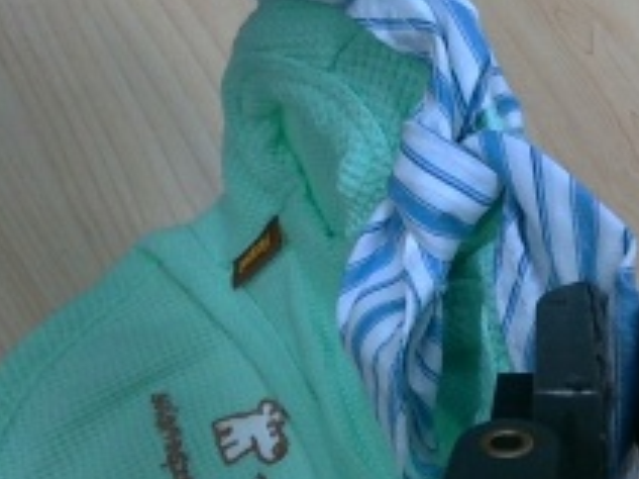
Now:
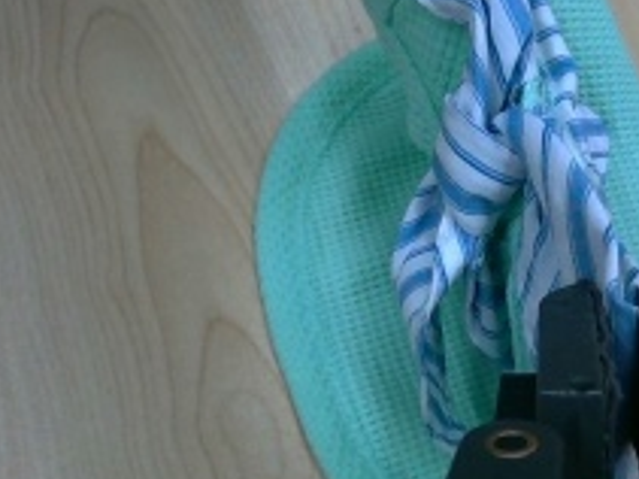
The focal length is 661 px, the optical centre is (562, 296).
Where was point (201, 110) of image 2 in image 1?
out of view
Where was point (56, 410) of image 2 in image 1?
out of view
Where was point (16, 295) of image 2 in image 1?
out of view
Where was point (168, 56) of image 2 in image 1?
out of view
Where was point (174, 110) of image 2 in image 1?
out of view
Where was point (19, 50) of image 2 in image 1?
out of view
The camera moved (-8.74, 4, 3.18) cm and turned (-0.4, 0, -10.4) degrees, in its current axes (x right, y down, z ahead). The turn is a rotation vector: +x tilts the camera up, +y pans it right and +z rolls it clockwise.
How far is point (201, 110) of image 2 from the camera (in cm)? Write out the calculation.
In image 1: out of view, so can't triangulate
Depth ≈ 18.3 cm
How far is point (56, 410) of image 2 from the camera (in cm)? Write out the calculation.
In image 1: out of view, so can't triangulate
Depth ≈ 14.9 cm
